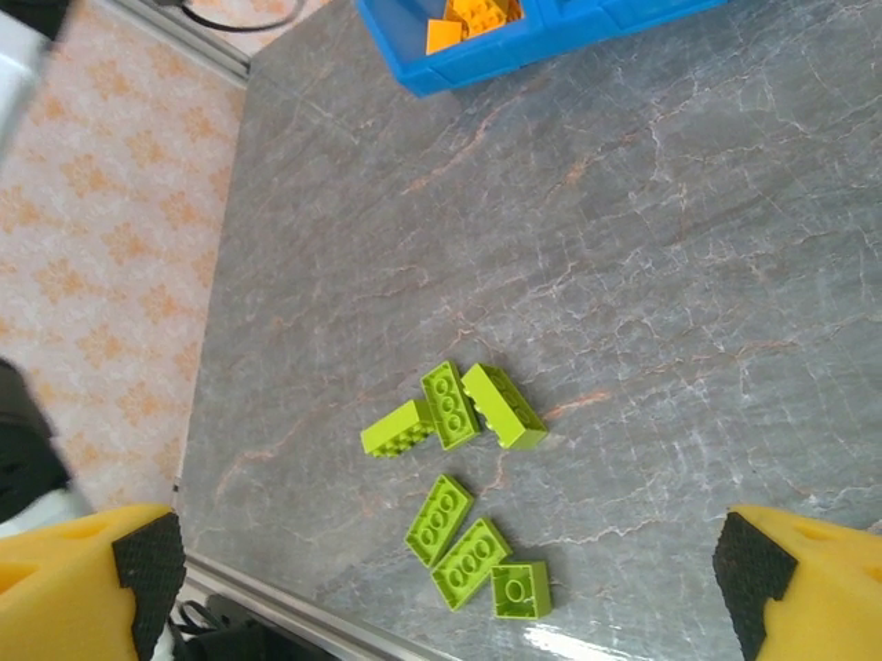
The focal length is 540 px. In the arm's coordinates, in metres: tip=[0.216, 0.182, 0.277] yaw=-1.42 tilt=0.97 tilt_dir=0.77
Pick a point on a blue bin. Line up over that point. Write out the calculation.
Blue bin: pixel (556, 26)
Spot straight below the gripper: (768, 497)
Error right in the picture ≈ -0.073 m
Error up in the picture ≈ 0.320 m
Picture right, in the arm's axes = (cos(yaw), sin(yaw)) = (cos(-1.42), sin(-1.42)) = (0.150, -0.989)
Picture up, in the arm's axes = (-sin(yaw), cos(yaw)) = (0.989, 0.150)
Move = error right × picture right + error up × picture up = -0.073 × (0.150, -0.989) + 0.320 × (0.989, 0.150) = (0.306, 0.120) m
Goal = tip + move = (0.216, 0.182) + (0.306, 0.120) = (0.522, 0.302) m
Distance to move = √(0.306² + 0.120²) = 0.329 m
Lined up already (within 0.02 m)? 0.329 ≥ 0.02, so no
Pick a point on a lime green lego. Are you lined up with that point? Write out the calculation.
Lime green lego: pixel (455, 419)
Spot straight below the gripper: (768, 497)
Error right in the picture ≈ -0.205 m
Error up in the picture ≈ 0.057 m
Picture right, in the arm's axes = (cos(yaw), sin(yaw)) = (cos(-1.42), sin(-1.42)) = (0.150, -0.989)
Picture up, in the arm's axes = (-sin(yaw), cos(yaw)) = (0.989, 0.150)
Move = error right × picture right + error up × picture up = -0.205 × (0.150, -0.989) + 0.057 × (0.989, 0.150) = (0.026, 0.211) m
Goal = tip + move = (0.216, 0.182) + (0.026, 0.211) = (0.242, 0.393) m
Distance to move = √(0.026² + 0.211²) = 0.213 m
Lined up (within 0.02 m)? 0.213 ≥ 0.02, so no
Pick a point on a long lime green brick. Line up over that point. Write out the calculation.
Long lime green brick: pixel (516, 423)
Spot straight below the gripper: (768, 497)
Error right in the picture ≈ -0.135 m
Error up in the picture ≈ 0.047 m
Picture right, in the arm's axes = (cos(yaw), sin(yaw)) = (cos(-1.42), sin(-1.42)) = (0.150, -0.989)
Picture up, in the arm's axes = (-sin(yaw), cos(yaw)) = (0.989, 0.150)
Move = error right × picture right + error up × picture up = -0.135 × (0.150, -0.989) + 0.047 × (0.989, 0.150) = (0.026, 0.141) m
Goal = tip + move = (0.216, 0.182) + (0.026, 0.141) = (0.242, 0.323) m
Distance to move = √(0.026² + 0.141²) = 0.143 m
Lined up already (within 0.02 m)? 0.143 ≥ 0.02, so no
